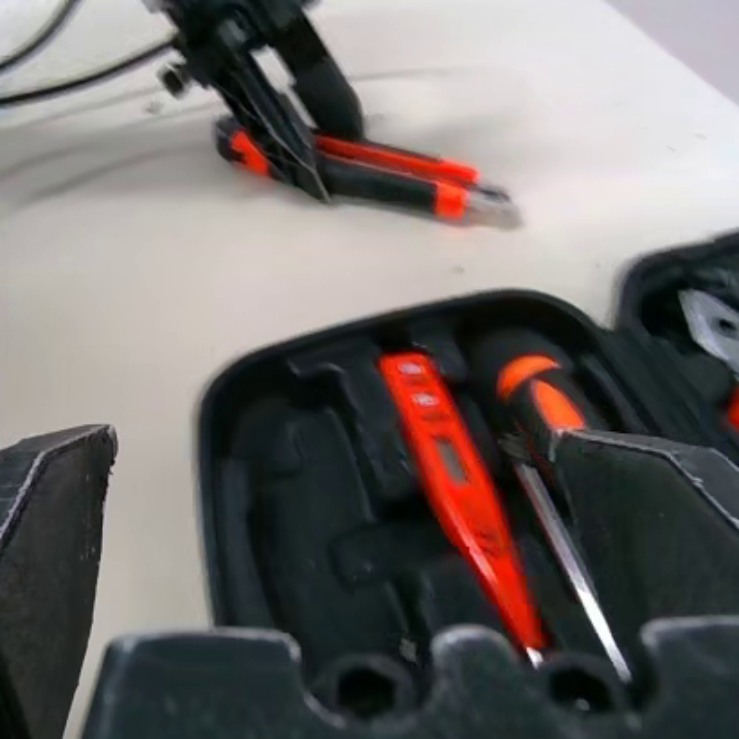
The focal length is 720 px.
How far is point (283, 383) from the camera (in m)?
0.253
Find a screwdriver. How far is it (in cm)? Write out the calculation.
Pixel: (462, 495)
Edge pixels: (439, 520), (496, 493)
Span in the image = √((496 - 439)² + (520 - 493)²) = 63 px
Actual span ≈ 1.9 cm
Depth = focal length · actual span / span in the image = 720 · 1.9 / 63 = 21.7 cm
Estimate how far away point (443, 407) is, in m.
0.233
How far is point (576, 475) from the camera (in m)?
0.098
